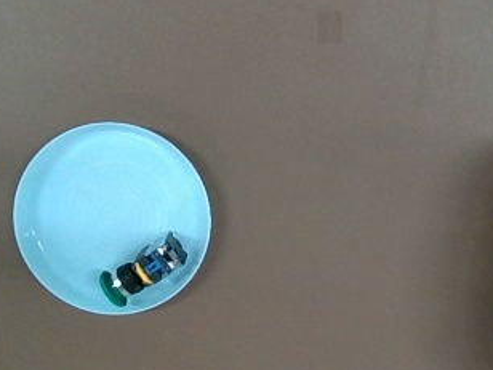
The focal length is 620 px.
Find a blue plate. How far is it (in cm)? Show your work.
Location: (103, 193)
Edge pixels: (13, 218), (210, 218)
Size in pixels = 210 - 13 = 197 px
Actual size ≈ 18.6 cm
Distance from the camera = focal length · actual size / size in pixels = 620 · 18.6 / 197 = 58.5 cm
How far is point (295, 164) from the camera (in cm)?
59.5
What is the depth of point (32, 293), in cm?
60.6
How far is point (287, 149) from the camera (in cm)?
59.3
